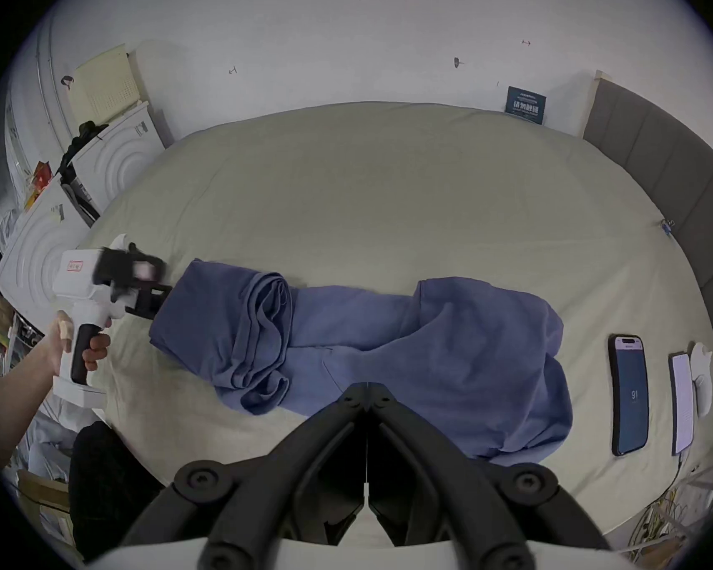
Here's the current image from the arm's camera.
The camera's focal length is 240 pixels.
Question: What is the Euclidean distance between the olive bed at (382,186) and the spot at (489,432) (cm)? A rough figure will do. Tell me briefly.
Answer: approx 35cm

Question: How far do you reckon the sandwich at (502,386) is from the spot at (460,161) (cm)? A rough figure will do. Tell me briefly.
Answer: I can't answer that: there isn't a sandwich in the photo.

